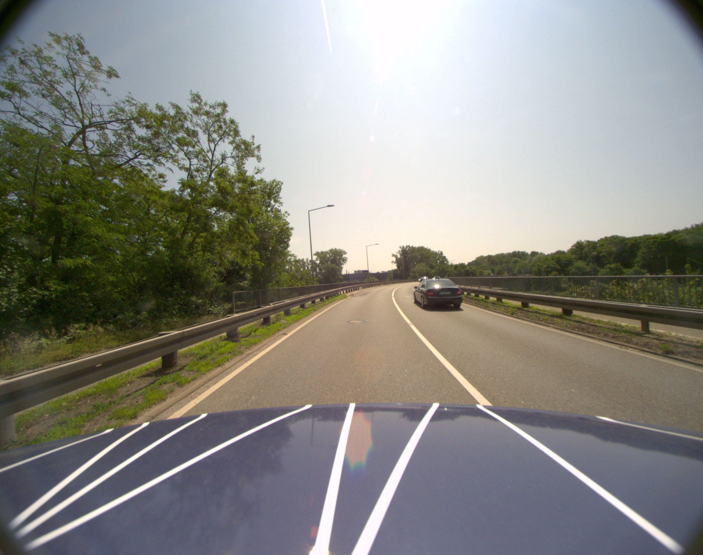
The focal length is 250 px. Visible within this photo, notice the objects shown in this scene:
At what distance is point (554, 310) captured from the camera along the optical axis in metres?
7.31

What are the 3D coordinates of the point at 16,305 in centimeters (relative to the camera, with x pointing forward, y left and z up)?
(507, 691, -52)

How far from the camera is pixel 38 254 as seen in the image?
253 inches

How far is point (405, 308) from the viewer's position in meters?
13.2

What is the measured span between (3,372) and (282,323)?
226 inches

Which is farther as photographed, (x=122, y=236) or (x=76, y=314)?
(x=122, y=236)

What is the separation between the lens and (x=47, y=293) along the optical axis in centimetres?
698

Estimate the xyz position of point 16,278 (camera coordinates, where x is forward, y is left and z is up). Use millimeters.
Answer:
(5165, 7047, 40)

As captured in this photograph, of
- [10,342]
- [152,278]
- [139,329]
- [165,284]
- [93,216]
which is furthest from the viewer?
[165,284]

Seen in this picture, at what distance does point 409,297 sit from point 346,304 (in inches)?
245

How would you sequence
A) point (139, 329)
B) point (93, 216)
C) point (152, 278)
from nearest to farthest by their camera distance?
1. point (93, 216)
2. point (139, 329)
3. point (152, 278)

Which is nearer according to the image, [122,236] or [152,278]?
[122,236]

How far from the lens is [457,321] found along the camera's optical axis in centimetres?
902

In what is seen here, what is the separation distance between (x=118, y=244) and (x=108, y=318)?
2.14 m

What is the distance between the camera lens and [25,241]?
6273mm

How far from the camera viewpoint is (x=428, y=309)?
34.8ft

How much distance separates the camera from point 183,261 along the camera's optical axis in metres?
9.91

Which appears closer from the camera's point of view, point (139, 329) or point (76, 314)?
point (76, 314)

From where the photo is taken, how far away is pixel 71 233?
297 inches

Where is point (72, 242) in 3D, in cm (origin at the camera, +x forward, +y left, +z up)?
(657, 746, 99)

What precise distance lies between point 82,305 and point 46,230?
2188 millimetres

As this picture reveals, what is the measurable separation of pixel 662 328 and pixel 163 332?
1216 centimetres

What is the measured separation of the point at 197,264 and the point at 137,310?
4.11m
